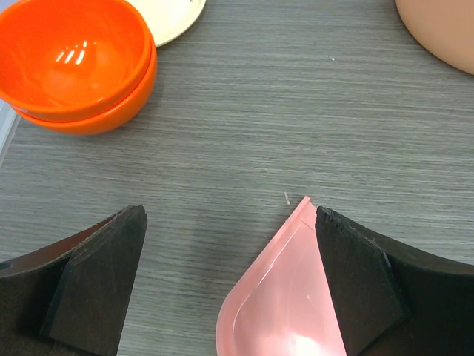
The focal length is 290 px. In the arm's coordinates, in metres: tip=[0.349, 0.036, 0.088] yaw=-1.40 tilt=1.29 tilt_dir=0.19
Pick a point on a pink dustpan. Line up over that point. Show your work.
Pink dustpan: pixel (277, 313)
Going straight down, the gripper lands at: (237, 242)
Gap right in the image ≈ 0.027 m
Gap up in the image ≈ -0.048 m
Image right, in the arm's axes = (cos(yaw), sin(yaw)) = (cos(-1.40), sin(-1.40)) = (0.170, -0.985)
Image up, in the arm's axes = (-sin(yaw), cos(yaw)) = (0.985, 0.170)
Move = gap right × image right + gap up × image up = 0.027 × (0.170, -0.985) + (-0.048) × (0.985, 0.170) = (-0.043, -0.035) m
Target = tip + move = (0.349, 0.036) + (-0.043, -0.035) = (0.306, 0.001) m
Distance to move = √((-0.043)² + (-0.035)²) = 0.055 m
Lined up to begin with (within 0.02 m)? 0.055 ≥ 0.02, so no
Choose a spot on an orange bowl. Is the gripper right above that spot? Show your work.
Orange bowl: pixel (75, 55)
Going straight down, the gripper lands at: (237, 242)
Gap right in the image ≈ -0.125 m
Gap up in the image ≈ 0.137 m
Image right, in the arm's axes = (cos(yaw), sin(yaw)) = (cos(-1.40), sin(-1.40)) = (0.170, -0.985)
Image up, in the arm's axes = (-sin(yaw), cos(yaw)) = (0.985, 0.170)
Move = gap right × image right + gap up × image up = -0.125 × (0.170, -0.985) + 0.137 × (0.985, 0.170) = (0.114, 0.146) m
Target = tip + move = (0.349, 0.036) + (0.114, 0.146) = (0.463, 0.182) m
Distance to move = √(0.114² + 0.146²) = 0.185 m
Lined up (within 0.02 m)? 0.185 ≥ 0.02, so no
